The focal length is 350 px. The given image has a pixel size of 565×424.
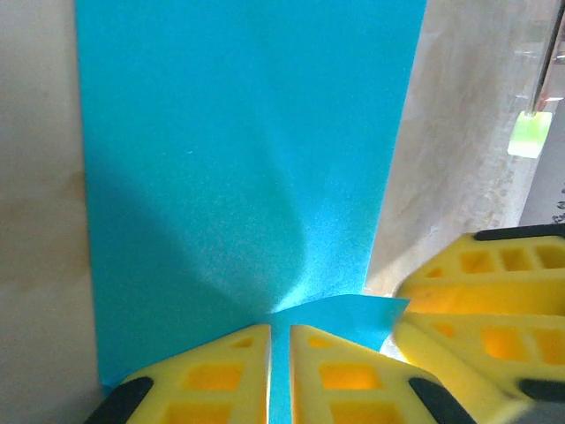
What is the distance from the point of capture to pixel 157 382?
0.208ft

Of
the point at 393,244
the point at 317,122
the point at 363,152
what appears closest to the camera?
the point at 317,122

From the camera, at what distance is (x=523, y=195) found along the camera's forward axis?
1.553 feet

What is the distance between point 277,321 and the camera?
0.098 meters

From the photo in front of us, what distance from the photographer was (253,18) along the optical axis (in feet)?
0.208

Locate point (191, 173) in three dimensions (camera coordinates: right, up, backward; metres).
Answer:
(-0.016, 0.008, -0.063)

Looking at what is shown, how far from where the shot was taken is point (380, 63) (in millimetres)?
99

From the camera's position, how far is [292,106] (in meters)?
0.078

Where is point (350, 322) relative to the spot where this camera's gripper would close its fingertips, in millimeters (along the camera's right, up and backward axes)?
(27, -6, -36)

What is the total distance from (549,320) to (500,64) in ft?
0.534

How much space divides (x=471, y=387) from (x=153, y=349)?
86 millimetres

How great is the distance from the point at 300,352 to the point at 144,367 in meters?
0.032

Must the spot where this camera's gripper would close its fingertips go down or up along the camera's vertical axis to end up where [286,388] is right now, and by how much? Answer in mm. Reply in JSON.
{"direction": "down", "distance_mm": 23}

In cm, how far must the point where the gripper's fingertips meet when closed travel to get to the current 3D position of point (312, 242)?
2.9

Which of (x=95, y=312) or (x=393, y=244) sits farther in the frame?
(x=393, y=244)

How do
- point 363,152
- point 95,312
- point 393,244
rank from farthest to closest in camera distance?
point 393,244 → point 363,152 → point 95,312

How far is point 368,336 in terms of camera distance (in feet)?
0.420

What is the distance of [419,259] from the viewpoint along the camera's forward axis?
0.187 metres

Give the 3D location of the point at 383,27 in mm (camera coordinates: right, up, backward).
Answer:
(30, 52, -95)

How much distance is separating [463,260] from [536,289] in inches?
0.93

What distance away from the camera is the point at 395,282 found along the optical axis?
6.64 inches

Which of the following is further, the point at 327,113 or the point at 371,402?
the point at 327,113

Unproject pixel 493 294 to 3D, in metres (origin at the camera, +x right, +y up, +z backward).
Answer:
(0.074, -0.027, -0.117)

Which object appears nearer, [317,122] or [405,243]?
[317,122]

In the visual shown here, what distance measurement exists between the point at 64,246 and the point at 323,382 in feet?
0.164

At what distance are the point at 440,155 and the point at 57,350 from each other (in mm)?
165

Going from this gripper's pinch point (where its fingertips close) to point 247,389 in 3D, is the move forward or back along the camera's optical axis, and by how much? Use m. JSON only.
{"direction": "back", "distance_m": 0.033}
